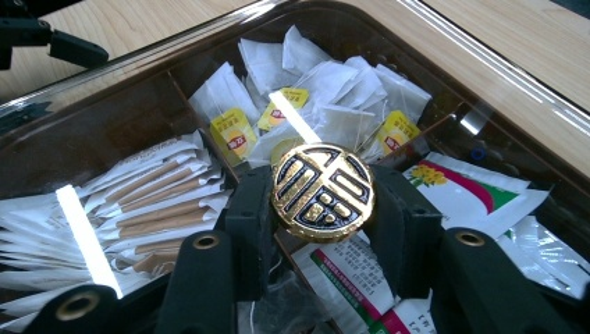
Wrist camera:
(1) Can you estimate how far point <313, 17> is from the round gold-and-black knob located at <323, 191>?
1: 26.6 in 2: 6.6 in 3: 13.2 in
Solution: 2: 6.6 in
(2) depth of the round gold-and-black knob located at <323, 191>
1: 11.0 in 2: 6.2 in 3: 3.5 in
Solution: 3: 3.5 in
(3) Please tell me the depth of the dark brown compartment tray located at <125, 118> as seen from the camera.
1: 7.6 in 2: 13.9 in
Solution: 1: 7.6 in
